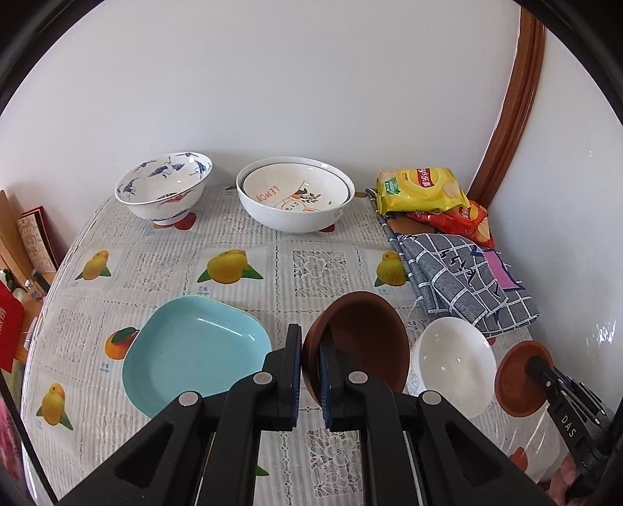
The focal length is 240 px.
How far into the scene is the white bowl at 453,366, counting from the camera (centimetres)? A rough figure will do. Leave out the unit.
25
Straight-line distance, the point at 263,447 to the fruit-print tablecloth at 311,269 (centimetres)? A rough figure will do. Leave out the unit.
24
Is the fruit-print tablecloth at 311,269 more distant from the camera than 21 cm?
Yes.
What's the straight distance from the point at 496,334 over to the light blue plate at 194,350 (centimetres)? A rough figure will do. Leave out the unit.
43
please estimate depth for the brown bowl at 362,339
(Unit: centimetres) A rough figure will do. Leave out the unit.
13
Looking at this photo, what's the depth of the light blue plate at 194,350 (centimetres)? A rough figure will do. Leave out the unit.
23
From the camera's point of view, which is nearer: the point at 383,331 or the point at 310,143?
point at 383,331
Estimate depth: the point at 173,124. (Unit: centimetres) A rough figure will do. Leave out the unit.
35
